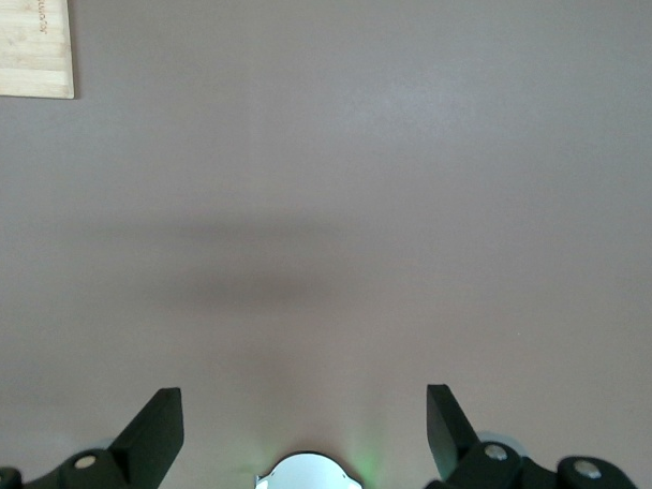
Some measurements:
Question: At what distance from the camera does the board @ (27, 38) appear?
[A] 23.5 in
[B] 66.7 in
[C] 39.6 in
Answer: A

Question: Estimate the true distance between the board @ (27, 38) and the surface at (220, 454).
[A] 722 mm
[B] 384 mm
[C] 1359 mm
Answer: A

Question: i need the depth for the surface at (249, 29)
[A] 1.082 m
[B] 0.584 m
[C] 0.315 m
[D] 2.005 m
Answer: B

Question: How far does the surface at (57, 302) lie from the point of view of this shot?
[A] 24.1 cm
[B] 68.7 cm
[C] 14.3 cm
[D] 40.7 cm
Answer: B

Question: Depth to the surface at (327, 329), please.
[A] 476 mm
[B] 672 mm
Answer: B

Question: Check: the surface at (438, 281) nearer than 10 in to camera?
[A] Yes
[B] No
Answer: B

